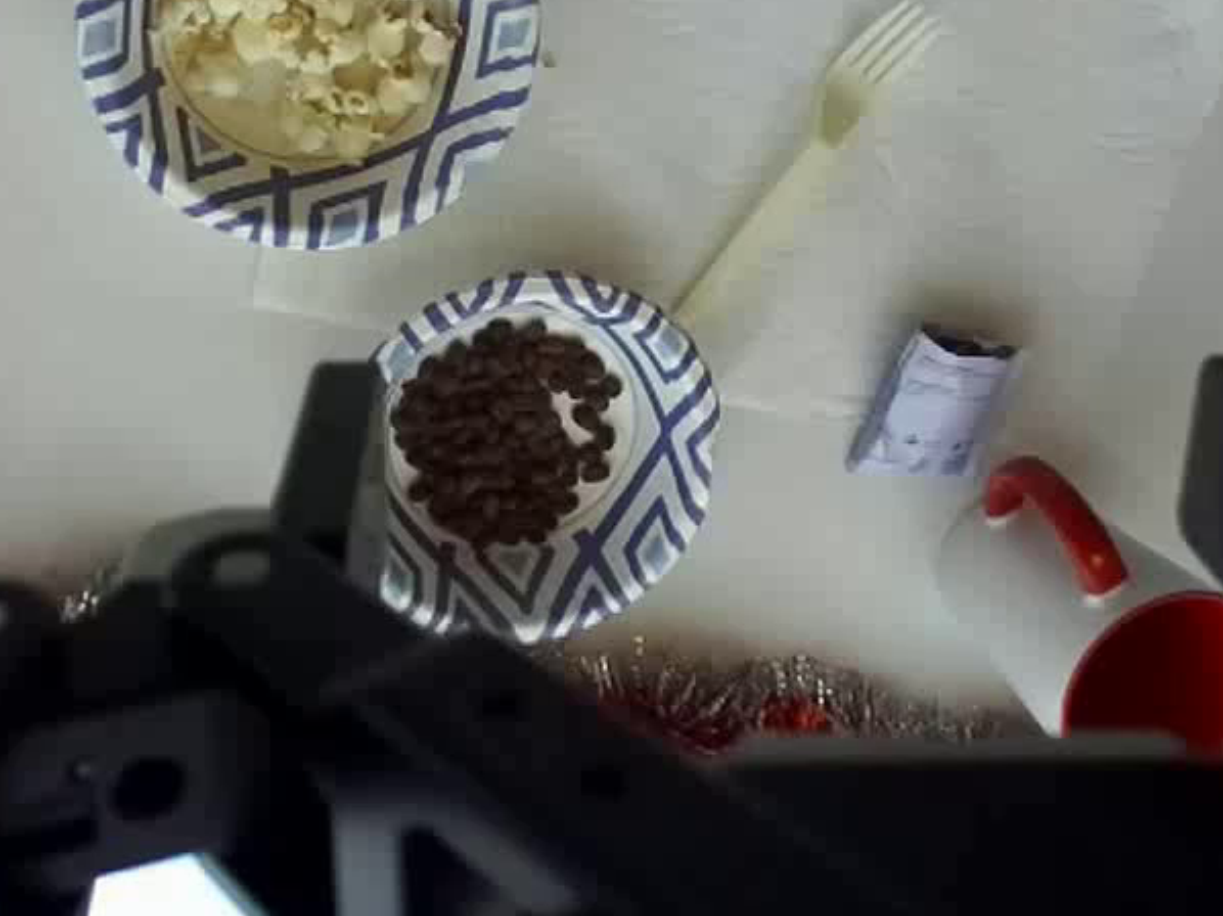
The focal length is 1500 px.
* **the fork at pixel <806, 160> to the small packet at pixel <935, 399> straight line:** 0.11 m
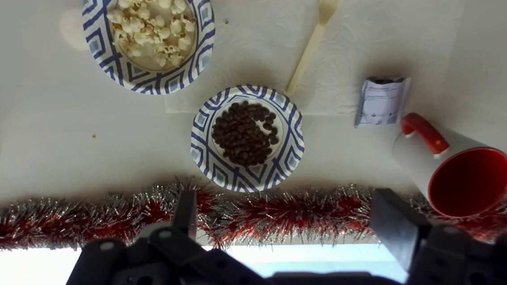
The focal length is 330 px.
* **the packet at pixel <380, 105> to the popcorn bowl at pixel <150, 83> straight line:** 0.29 m
